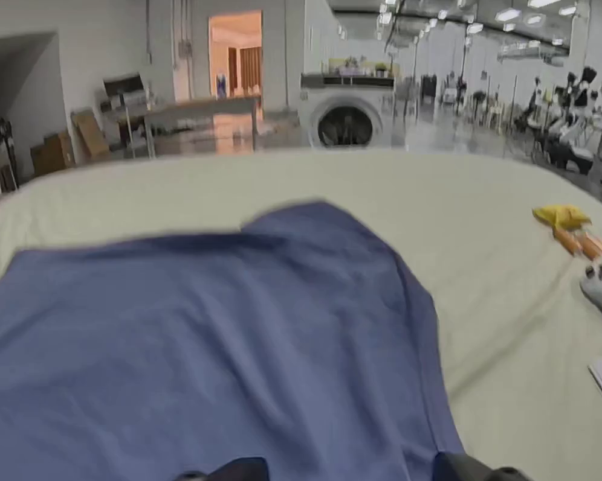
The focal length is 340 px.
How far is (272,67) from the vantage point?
6530 mm

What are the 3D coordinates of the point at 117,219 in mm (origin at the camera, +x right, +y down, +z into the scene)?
(-363, -55, 631)

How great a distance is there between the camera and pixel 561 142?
3712 millimetres

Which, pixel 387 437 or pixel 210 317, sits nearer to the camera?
pixel 387 437

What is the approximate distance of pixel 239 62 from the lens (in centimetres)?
668.4

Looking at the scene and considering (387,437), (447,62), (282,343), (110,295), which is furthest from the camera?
(447,62)

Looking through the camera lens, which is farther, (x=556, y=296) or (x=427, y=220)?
(x=427, y=220)

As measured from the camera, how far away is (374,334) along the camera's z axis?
0.965 ft

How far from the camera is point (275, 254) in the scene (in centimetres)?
43.0

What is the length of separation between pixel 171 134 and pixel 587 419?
695.3 cm

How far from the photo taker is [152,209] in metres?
0.661

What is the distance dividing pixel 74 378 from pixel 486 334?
41.5 centimetres

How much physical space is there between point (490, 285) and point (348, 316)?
0.632ft

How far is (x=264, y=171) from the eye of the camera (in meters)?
0.847

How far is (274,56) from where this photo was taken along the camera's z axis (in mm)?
6428

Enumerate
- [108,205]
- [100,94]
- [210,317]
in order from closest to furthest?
[210,317], [108,205], [100,94]

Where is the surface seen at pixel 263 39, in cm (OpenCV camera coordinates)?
(-89.3, -413.0, 639.1)

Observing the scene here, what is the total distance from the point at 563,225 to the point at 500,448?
520mm

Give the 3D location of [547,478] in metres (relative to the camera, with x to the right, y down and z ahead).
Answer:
(0.170, 0.162, 0.154)

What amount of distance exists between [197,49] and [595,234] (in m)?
7.734

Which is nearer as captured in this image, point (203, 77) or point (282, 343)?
point (282, 343)

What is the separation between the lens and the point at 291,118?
6.615 m

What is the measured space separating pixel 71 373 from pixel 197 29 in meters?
7.827
